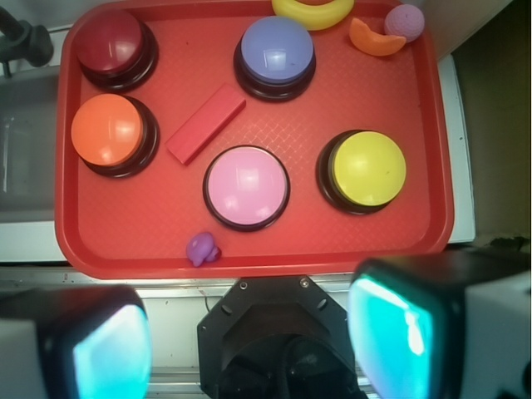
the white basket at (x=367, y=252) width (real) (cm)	not visible
the pink button at (x=248, y=186) width (real) (cm)	8.0
